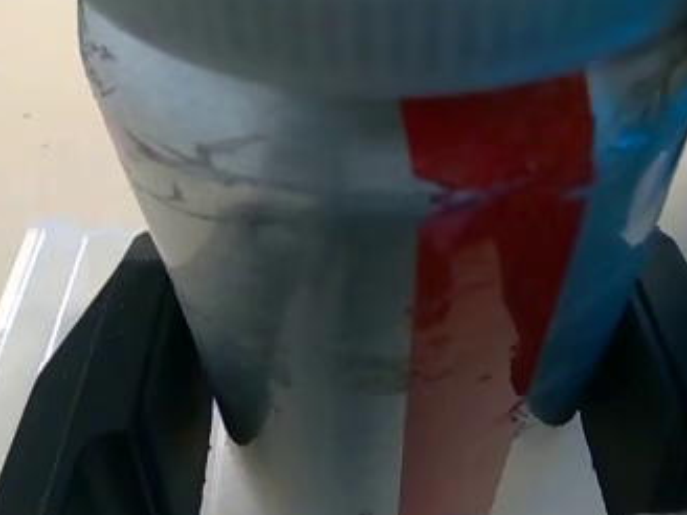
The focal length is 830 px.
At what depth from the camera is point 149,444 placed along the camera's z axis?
0.293 ft

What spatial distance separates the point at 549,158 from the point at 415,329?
0.84 inches

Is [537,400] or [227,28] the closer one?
[227,28]

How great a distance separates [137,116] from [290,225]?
16 mm

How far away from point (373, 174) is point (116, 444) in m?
0.04

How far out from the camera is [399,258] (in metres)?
0.07

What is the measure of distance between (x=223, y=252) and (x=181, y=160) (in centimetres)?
1.1

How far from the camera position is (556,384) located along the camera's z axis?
9.8 centimetres

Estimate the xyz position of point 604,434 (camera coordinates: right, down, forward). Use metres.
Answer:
(0.033, 0.022, 0.107)

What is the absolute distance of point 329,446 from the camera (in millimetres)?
96

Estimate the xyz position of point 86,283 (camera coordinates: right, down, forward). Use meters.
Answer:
(-0.083, 0.008, 0.266)

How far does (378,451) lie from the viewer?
9.5 centimetres

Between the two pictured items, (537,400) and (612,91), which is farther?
(537,400)

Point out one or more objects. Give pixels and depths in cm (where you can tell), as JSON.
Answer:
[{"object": "small silver-grey cylindrical bottle", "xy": [367, 300], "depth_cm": 7.4}, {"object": "clear shallow plastic box", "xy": [21, 386]}]

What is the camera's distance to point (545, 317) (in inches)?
3.25

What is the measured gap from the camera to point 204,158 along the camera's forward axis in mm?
66

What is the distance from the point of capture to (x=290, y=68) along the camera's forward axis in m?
0.06
